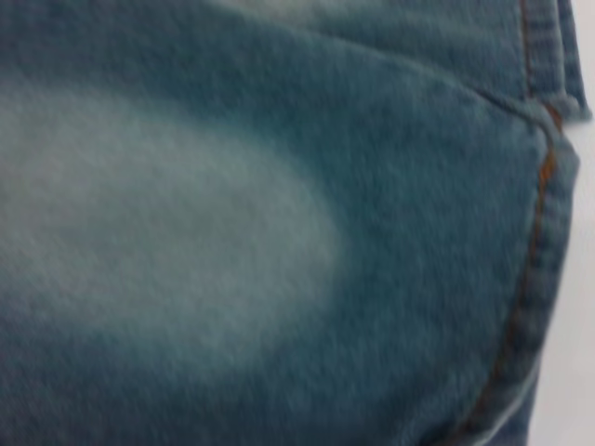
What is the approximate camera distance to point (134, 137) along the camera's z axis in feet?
0.743

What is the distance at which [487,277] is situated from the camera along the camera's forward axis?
0.701 ft

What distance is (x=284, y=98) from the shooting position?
0.225 meters

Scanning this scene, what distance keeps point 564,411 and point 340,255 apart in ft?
0.317

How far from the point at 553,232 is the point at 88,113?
0.189 meters

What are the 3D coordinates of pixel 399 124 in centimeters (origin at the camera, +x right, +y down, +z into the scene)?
(3.8, -4.0, 22.5)

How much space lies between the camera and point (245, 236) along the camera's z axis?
21.7 cm

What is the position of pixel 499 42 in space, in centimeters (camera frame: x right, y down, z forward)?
(8.7, -8.2, 25.4)

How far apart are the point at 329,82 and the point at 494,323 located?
111 millimetres

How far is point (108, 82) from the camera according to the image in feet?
0.741

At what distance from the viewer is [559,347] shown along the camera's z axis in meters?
0.210

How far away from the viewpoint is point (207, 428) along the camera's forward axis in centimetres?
19.1

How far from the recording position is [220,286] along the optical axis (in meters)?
0.209

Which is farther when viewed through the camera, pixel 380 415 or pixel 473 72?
pixel 473 72

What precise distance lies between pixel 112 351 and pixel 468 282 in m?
0.132

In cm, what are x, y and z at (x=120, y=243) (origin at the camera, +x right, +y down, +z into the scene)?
(-6.9, 0.7, 21.4)

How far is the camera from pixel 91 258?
0.693 ft

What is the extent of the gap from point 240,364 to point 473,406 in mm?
82

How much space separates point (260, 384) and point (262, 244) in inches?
2.03
